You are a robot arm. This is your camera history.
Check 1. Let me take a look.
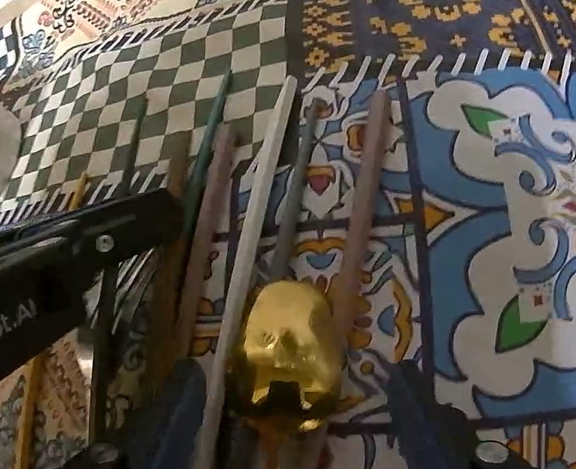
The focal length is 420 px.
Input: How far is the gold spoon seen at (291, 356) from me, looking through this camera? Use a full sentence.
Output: Along the camera's viewing axis, the gold spoon seen at (291, 356) is 11.0 cm out.
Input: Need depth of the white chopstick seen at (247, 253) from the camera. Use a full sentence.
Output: The picture puts the white chopstick seen at (247, 253) at a depth of 14.6 cm.
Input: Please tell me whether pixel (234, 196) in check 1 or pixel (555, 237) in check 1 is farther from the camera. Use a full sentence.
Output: Of pixel (234, 196) in check 1 and pixel (555, 237) in check 1, the one with the larger depth is pixel (234, 196) in check 1.
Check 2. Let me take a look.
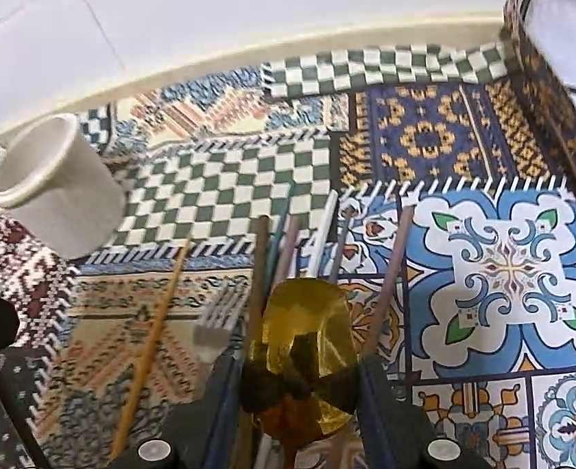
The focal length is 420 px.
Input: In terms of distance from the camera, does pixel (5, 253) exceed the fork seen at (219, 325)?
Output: yes
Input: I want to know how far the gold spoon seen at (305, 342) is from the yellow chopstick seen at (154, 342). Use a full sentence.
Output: Going straight from the gold spoon seen at (305, 342) to the yellow chopstick seen at (154, 342) covers 18.3 cm.
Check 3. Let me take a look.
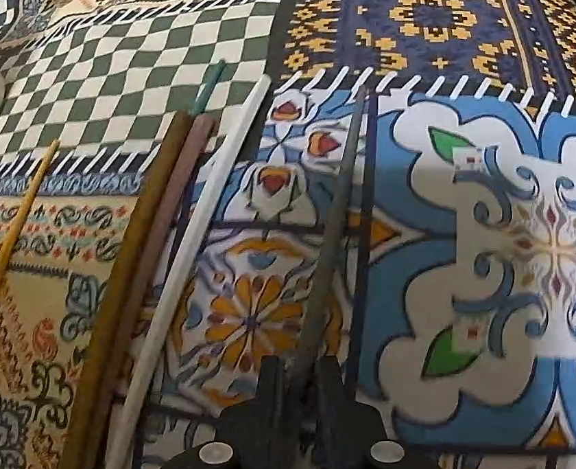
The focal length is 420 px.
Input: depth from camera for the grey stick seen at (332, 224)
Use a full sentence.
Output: The estimated depth of the grey stick seen at (332, 224) from the camera is 14.1 cm.
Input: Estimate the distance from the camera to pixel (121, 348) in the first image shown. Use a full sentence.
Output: Pixel (121, 348) in the first image shown is at a depth of 15.1 cm.
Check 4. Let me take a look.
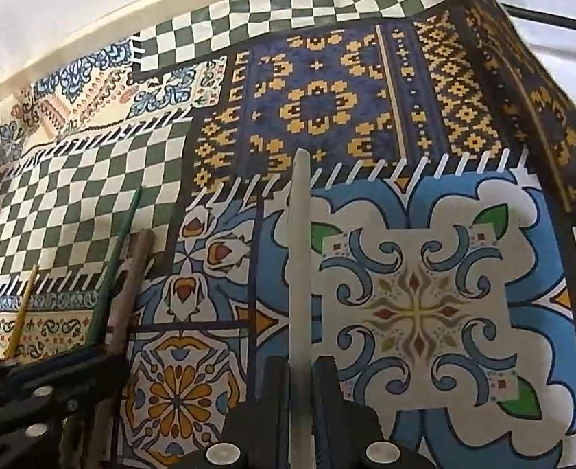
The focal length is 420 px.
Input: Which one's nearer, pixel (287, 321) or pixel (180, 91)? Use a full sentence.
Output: Comparing pixel (287, 321) with pixel (180, 91), the nearer to the camera is pixel (287, 321).
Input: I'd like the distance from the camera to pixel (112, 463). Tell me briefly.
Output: Pixel (112, 463) has a depth from the camera of 16.0 cm.
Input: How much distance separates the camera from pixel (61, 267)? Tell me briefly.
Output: Pixel (61, 267) lies at roughly 22.5 cm from the camera.
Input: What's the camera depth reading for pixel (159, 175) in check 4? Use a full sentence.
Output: The camera sees pixel (159, 175) in check 4 at a depth of 23.3 cm.
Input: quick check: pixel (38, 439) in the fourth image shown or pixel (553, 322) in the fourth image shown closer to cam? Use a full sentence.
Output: In the comparison between pixel (38, 439) in the fourth image shown and pixel (553, 322) in the fourth image shown, the closer to the camera is pixel (38, 439) in the fourth image shown.
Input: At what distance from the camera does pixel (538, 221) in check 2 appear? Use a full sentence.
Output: The camera is separated from pixel (538, 221) in check 2 by 24.6 cm.
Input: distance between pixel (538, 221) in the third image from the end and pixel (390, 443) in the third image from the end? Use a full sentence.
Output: The vector from pixel (538, 221) in the third image from the end to pixel (390, 443) in the third image from the end has a length of 22.8 cm.
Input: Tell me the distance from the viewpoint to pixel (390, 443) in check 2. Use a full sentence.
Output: From the lens, pixel (390, 443) in check 2 is about 7.8 cm away.
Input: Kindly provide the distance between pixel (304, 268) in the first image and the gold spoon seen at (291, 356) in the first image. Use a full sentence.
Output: The direct distance between pixel (304, 268) in the first image and the gold spoon seen at (291, 356) in the first image works out to 3.7 cm.
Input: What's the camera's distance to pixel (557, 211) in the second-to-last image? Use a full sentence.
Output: Pixel (557, 211) in the second-to-last image lies at roughly 12.9 cm from the camera.
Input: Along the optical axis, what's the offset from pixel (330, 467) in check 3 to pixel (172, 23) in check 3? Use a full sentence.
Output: From the camera, pixel (172, 23) in check 3 is more distant than pixel (330, 467) in check 3 by 13.1 cm.
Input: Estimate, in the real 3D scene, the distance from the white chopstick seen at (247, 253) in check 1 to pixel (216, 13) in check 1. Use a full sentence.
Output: Taking depth into account, the white chopstick seen at (247, 253) in check 1 and pixel (216, 13) in check 1 are 14.8 cm apart.
